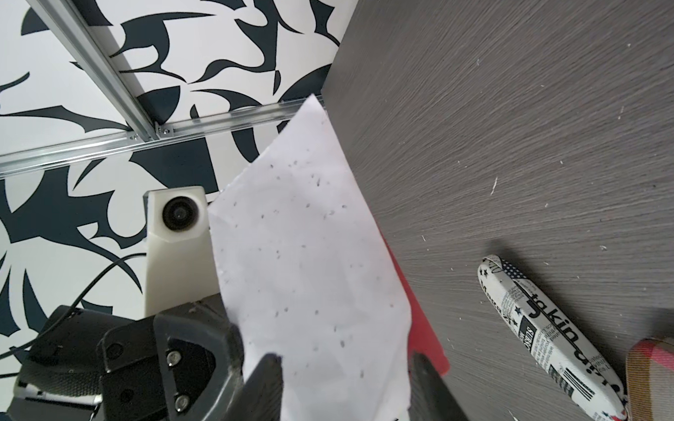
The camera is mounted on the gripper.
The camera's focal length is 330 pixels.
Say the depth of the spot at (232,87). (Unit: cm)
approx. 68.3 cm
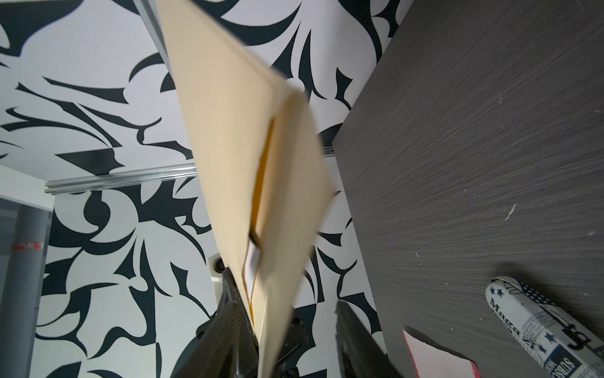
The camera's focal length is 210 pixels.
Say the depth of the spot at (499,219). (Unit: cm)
approx. 26.1 cm
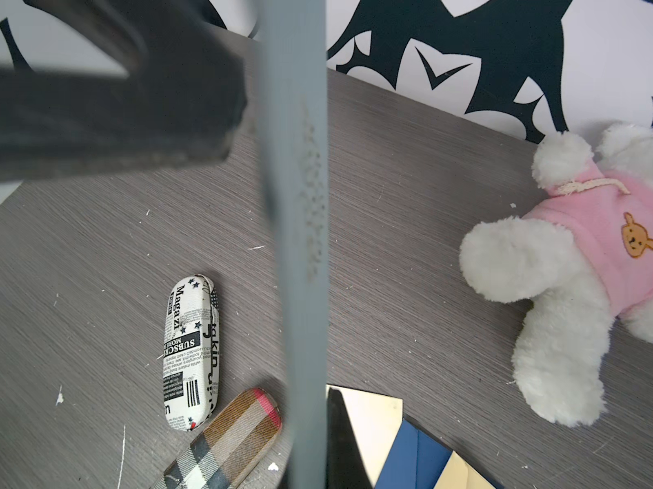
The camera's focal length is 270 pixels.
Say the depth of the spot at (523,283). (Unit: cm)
approx. 21.0 cm
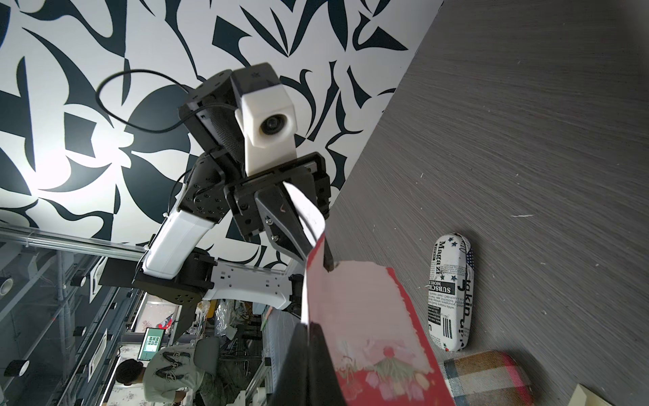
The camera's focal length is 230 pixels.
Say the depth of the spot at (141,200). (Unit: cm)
approx. 67.9 cm
